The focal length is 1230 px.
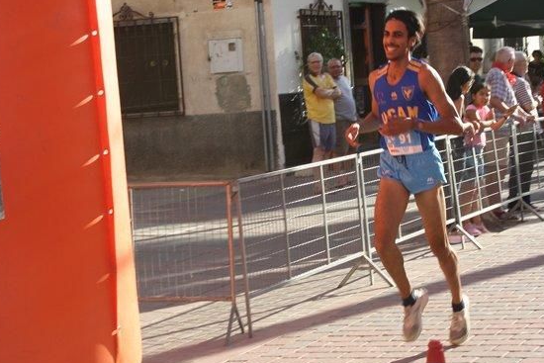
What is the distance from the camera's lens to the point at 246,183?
8.17 meters

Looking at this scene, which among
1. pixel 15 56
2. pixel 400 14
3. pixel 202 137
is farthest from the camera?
pixel 202 137

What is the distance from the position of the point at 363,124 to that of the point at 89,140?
227cm

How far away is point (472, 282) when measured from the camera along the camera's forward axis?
9.47 metres

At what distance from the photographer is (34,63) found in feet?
19.1

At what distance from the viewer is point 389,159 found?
24.3ft

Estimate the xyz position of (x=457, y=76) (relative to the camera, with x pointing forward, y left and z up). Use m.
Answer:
(9.37, -1.42, 0.80)

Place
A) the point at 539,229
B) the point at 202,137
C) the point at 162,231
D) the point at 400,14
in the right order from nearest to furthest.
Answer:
the point at 400,14 → the point at 162,231 → the point at 539,229 → the point at 202,137

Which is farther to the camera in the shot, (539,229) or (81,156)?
(539,229)

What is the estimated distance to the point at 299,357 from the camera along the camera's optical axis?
24.2 feet

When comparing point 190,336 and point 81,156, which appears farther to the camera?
point 190,336

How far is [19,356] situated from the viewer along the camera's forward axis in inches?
228

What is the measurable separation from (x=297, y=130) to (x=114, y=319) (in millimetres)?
14140

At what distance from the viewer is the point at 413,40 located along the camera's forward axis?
24.1 ft

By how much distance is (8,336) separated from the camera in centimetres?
580

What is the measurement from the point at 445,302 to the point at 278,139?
1114 centimetres

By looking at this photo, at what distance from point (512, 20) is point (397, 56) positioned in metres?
12.1

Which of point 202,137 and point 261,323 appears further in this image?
point 202,137

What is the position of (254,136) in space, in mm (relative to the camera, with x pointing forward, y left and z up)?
(19706, 278, 716)

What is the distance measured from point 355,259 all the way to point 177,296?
1.70 metres

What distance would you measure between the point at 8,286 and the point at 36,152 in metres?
0.64

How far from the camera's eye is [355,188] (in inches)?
388

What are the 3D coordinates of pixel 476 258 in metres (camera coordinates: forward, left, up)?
(10.73, -1.79, -0.68)
